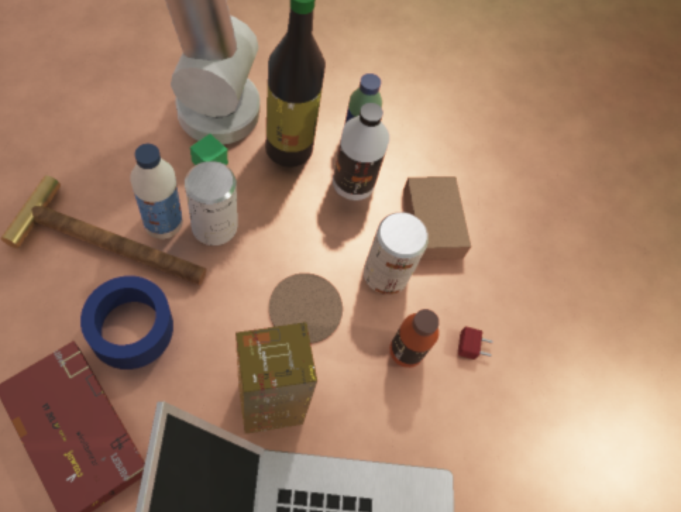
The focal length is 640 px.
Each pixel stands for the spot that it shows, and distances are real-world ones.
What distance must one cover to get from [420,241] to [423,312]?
0.090m

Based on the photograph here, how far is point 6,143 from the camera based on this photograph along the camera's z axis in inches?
37.00

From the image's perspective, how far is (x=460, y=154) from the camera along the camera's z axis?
40.66 inches

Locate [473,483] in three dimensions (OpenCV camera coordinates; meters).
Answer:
(0.160, 0.275, 0.810)

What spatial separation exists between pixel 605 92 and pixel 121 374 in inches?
35.82

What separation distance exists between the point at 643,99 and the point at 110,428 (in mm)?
996

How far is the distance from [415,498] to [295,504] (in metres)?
0.142

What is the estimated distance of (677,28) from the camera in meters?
1.224

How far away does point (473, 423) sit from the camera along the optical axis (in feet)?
2.765

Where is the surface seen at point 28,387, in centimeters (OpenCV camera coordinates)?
(-37.1, 15.6, 75.3)

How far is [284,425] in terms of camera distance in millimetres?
796

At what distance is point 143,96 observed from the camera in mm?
1009

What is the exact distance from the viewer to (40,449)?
28.55 inches

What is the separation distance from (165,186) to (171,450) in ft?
1.104

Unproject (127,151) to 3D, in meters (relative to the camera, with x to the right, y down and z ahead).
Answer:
(-0.326, -0.160, 0.959)

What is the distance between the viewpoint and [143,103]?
1.003 meters

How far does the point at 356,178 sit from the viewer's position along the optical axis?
918 millimetres
